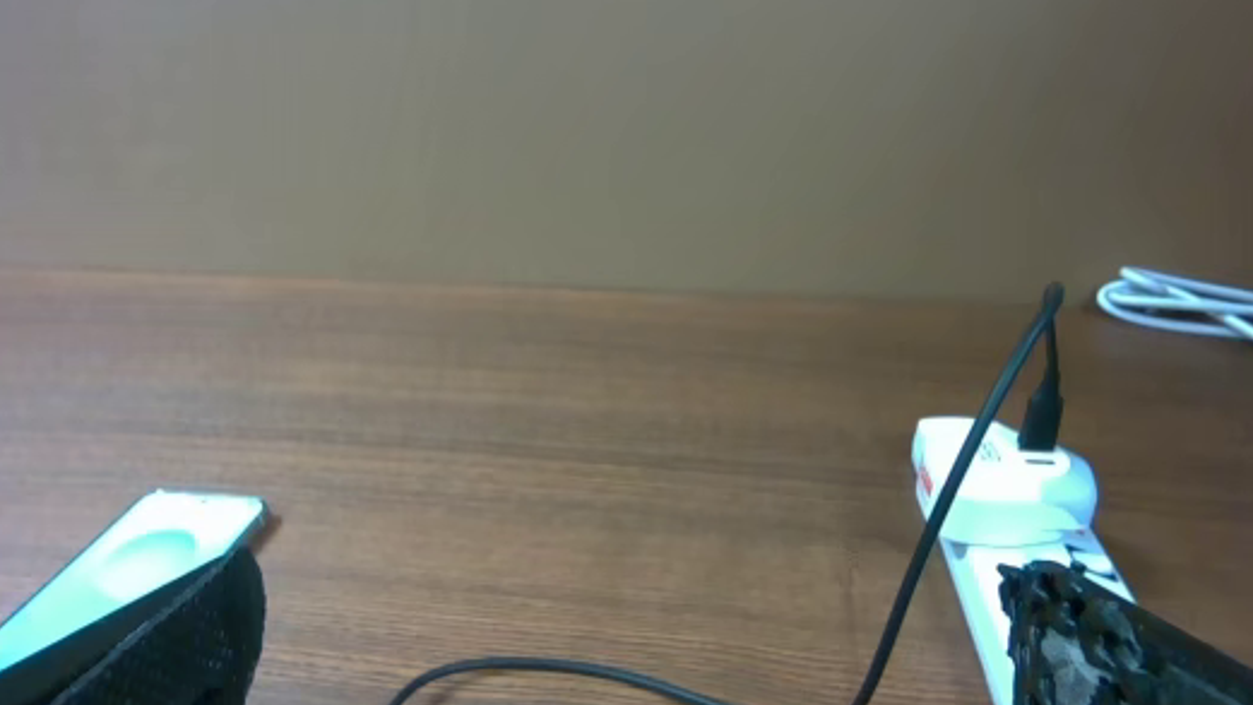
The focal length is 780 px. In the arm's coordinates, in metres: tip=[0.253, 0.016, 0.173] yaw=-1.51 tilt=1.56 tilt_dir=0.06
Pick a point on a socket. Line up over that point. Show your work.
Socket: at (1004, 511)
Going straight down, the gripper lands: below the picture
Offset right in the picture ≈ 0.154 m
Offset up in the picture ≈ 0.191 m
Picture right, in the arm's axes = (cos(yaw), sin(yaw)) = (cos(-1.51), sin(-1.51)) = (0.061, -0.998)
Picture up, in the arm's axes = (-sin(yaw), cos(yaw)) = (0.998, 0.061)
Move = offset right * picture right + offset up * picture up = 0.154 * (0.061, -0.998) + 0.191 * (0.998, 0.061) = (0.200, -0.142) m
Goal = tip + move = (0.253, 0.016) + (0.200, -0.142) = (0.453, -0.126) m
Distance to move = sqrt(0.200^2 + (-0.142)^2) = 0.245 m
Lined up already (within 0.02 m)? 0.245 >= 0.02, so no
